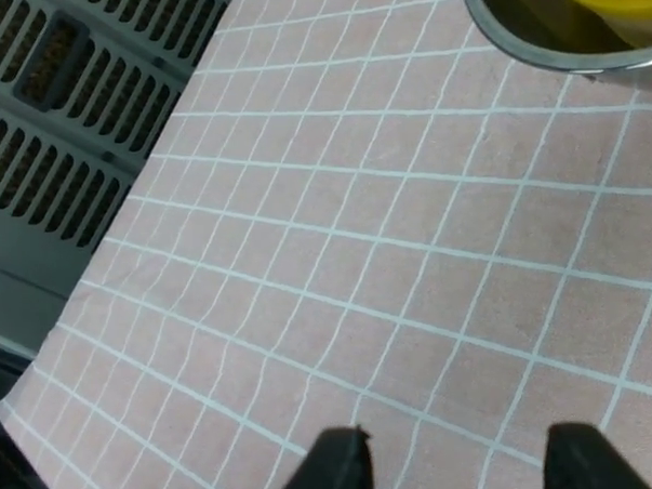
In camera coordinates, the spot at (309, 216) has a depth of 599 mm.
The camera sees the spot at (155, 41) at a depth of 1004 mm.
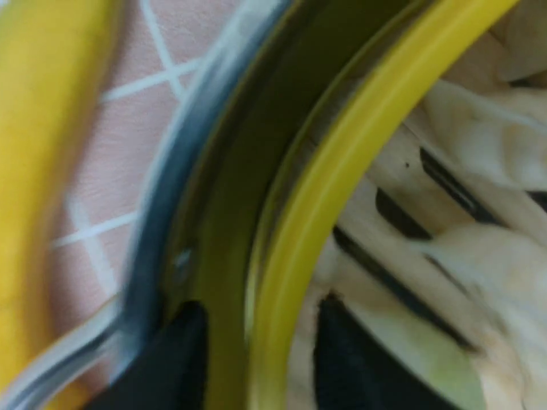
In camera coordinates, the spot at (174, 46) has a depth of 150 mm.
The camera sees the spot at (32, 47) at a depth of 127 mm.
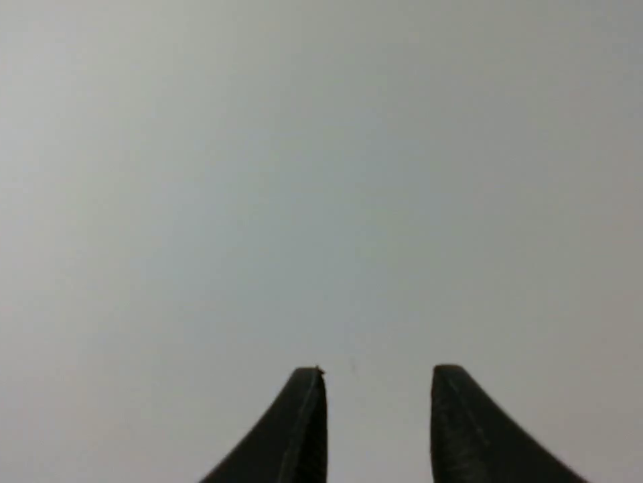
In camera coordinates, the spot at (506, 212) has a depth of 323 mm.
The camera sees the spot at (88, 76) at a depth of 386 mm.
